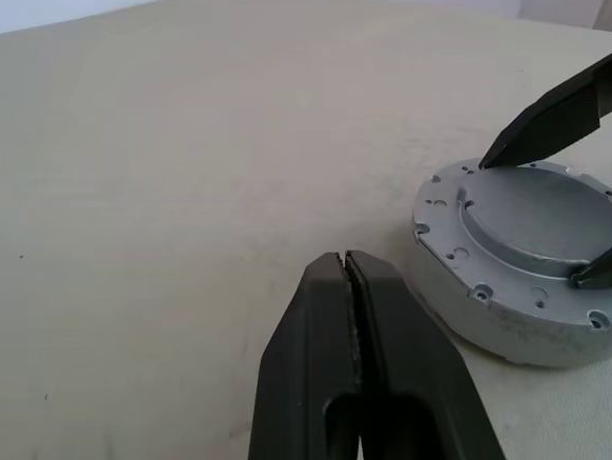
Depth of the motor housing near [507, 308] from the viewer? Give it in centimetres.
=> 13.7
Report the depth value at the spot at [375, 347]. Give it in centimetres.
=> 6.3
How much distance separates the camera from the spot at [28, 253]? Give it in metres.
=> 0.198
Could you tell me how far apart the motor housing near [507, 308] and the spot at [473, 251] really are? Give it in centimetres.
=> 2.5
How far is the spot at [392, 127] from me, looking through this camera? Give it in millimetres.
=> 294
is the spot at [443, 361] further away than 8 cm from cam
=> No
